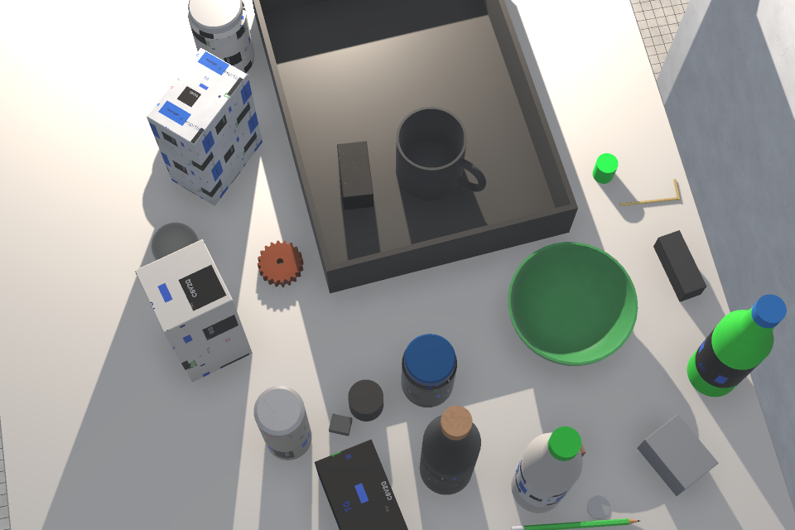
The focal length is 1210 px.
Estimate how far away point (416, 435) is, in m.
1.380
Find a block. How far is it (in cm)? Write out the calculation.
Pixel: (676, 455)
Edges: (656, 429), (697, 480)
Apparent size = sqrt((697 - 656)^2 + (480 - 429)^2) = 65 px
Actual size: about 6.9 cm
Depth = focal length * actual size / apparent size = 1210 * 6.9 / 65 = 128.4 cm
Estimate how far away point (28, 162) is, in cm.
149.8
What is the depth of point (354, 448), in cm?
129.8
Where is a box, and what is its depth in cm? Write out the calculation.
Pixel: (195, 310)
Edges: (161, 327), (230, 294)
Apparent size = sqrt((230 - 161)^2 + (327 - 294)^2) = 76 px
Actual size: about 7.6 cm
Depth = focal length * actual size / apparent size = 1210 * 7.6 / 76 = 121.0 cm
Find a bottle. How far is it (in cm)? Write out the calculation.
Pixel: (735, 347)
Edges: (718, 324), (758, 363)
Apparent size = sqrt((758 - 718)^2 + (363 - 324)^2) = 56 px
Actual size: about 5.8 cm
Depth = focal length * actual size / apparent size = 1210 * 5.8 / 56 = 125.3 cm
